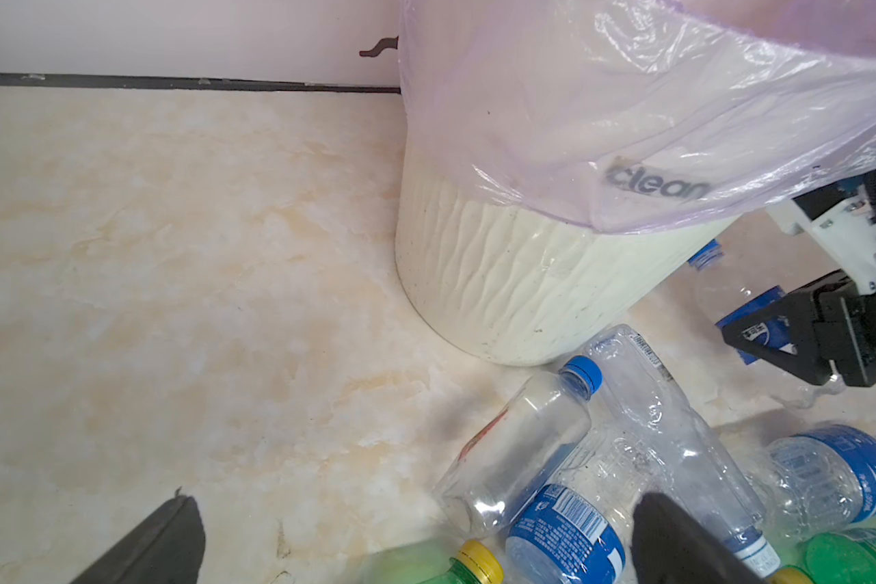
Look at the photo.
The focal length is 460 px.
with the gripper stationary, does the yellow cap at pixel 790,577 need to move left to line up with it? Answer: Yes
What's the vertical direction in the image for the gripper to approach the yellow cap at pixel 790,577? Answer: Down
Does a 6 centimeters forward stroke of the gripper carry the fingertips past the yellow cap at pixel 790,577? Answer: No
